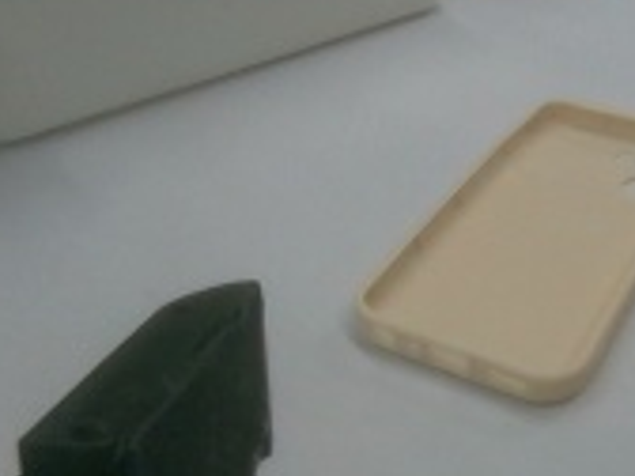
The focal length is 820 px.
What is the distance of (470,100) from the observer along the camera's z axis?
0.396 meters

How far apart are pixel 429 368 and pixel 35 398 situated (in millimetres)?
120

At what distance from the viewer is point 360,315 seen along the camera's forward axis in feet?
0.888

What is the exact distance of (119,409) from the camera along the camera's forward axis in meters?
0.072

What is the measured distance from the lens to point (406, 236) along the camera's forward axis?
0.984 feet

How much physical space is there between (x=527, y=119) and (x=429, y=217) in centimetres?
8.7

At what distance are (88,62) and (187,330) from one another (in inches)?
12.90

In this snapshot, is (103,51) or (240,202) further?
(103,51)

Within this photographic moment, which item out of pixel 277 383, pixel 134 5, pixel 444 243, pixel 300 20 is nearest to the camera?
pixel 277 383

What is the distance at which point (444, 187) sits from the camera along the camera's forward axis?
1.112 feet

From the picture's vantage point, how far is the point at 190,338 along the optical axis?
3.32 inches

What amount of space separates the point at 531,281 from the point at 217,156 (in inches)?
6.19

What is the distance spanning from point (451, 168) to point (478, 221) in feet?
0.137

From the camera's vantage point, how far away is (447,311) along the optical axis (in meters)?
0.277

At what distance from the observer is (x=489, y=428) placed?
0.234 m

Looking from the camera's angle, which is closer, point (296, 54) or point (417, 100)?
point (417, 100)

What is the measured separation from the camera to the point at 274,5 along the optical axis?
42.4 cm

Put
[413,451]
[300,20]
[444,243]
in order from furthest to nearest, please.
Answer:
1. [300,20]
2. [444,243]
3. [413,451]

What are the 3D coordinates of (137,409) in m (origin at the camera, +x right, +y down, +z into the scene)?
(-0.014, 0.014, 0.071)

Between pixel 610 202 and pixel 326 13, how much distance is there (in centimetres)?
19.5

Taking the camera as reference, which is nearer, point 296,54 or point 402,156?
point 402,156

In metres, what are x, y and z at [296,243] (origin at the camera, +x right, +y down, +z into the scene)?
(-0.007, 0.002, 0.318)

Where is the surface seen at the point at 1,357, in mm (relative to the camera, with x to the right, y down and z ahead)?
(-99, 39, 287)
